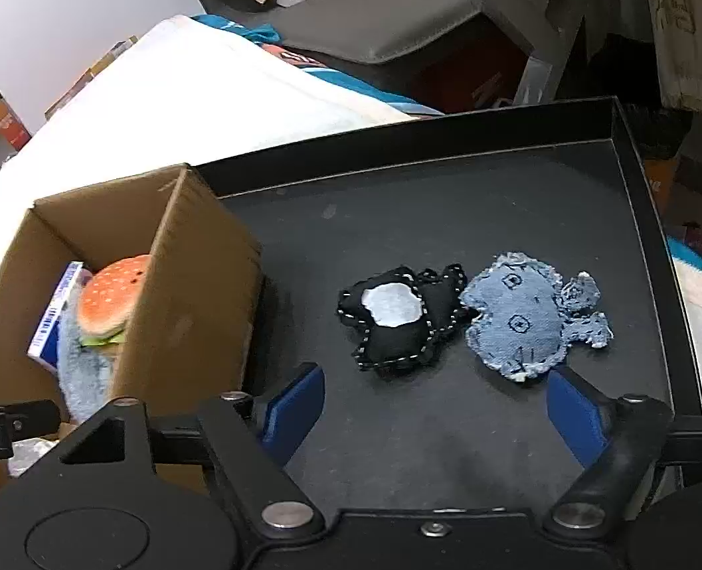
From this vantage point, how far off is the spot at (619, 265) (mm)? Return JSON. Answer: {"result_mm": 230}
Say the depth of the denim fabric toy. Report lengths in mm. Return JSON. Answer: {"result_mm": 216}
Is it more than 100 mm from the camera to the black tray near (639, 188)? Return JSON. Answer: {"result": true}
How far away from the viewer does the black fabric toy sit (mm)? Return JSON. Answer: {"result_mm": 242}
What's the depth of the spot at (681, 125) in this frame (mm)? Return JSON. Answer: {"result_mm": 497}
